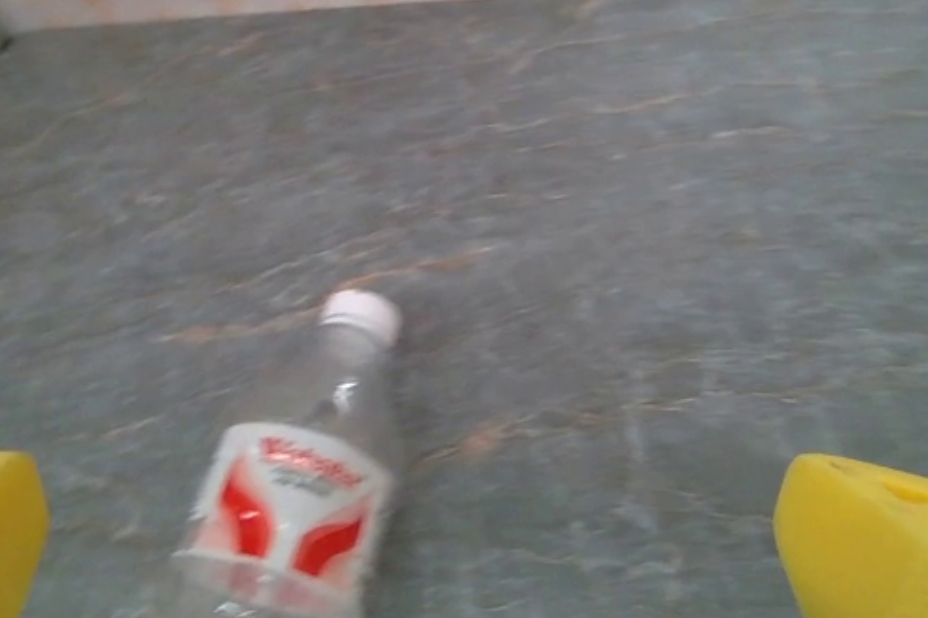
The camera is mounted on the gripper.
Give the depth of the white-capped bottle seen at x=259, y=590 relative to the camera. Use m.
0.226
Does the red-and-white label seen at x=293, y=501 fit in 0.1 m of space side to side? Yes or no?
yes
Could you estimate how far the red-and-white label seen at x=293, y=501 is from the camera (m)?
0.240
